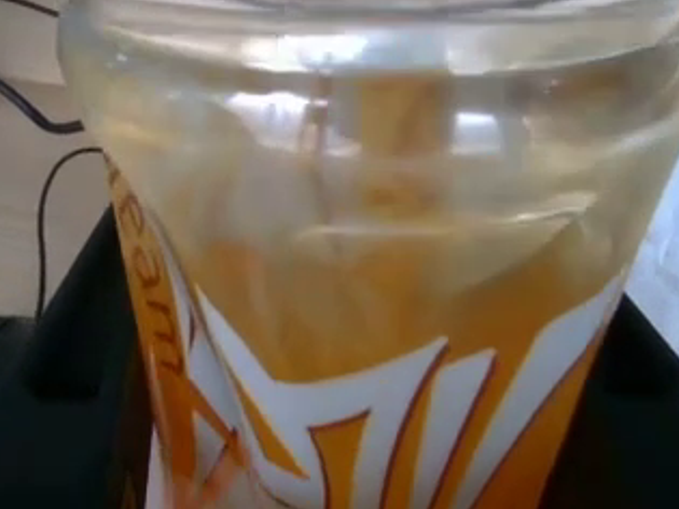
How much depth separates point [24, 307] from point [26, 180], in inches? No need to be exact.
3
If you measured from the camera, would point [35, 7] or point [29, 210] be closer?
point [29, 210]
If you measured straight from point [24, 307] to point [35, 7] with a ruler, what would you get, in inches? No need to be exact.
9
